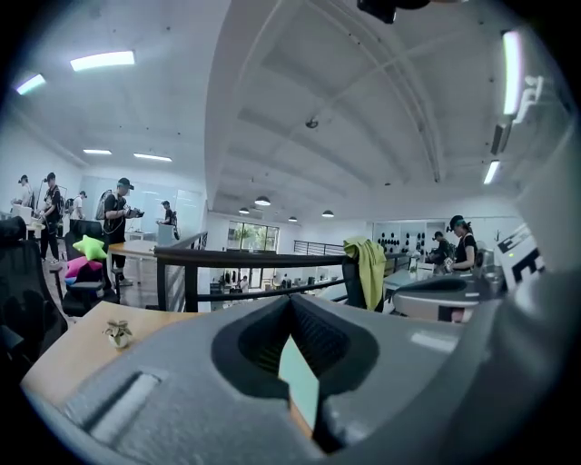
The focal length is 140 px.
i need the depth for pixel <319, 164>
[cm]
427.0
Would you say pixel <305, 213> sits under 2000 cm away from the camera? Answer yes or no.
yes
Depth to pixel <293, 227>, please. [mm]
8959
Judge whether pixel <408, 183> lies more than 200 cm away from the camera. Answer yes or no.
yes
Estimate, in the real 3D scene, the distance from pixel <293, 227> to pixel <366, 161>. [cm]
603.1
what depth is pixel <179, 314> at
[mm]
429
